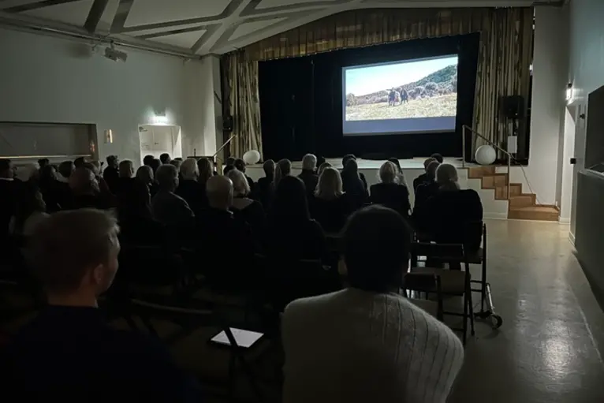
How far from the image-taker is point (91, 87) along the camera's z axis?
10438 millimetres

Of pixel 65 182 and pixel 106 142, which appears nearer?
pixel 65 182

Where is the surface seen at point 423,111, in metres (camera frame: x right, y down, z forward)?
(2.86, -2.13, 11.00)

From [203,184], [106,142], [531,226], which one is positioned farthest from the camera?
[106,142]

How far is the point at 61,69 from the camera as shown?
984cm

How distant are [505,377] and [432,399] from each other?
2032 millimetres

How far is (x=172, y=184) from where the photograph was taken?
4219mm

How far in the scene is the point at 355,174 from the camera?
19.2 feet

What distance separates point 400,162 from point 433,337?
10364mm

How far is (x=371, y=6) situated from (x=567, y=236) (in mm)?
6428

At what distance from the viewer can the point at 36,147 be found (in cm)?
970

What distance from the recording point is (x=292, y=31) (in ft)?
40.1

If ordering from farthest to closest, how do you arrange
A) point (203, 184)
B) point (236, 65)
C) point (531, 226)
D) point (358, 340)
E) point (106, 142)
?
point (236, 65), point (106, 142), point (531, 226), point (203, 184), point (358, 340)

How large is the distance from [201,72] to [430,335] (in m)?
13.0

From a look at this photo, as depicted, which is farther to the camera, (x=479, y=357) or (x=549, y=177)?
(x=549, y=177)

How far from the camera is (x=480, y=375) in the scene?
9.80 feet

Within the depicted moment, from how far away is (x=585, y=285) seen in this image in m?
4.91

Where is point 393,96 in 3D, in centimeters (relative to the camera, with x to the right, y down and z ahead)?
(222, -256, 1136)

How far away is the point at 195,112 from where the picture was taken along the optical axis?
13234 mm

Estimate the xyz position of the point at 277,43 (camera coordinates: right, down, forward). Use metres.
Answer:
(-0.64, -4.22, 12.45)

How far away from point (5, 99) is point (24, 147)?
1022 millimetres

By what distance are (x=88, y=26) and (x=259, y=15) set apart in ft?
12.1

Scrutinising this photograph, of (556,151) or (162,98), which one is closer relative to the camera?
(556,151)
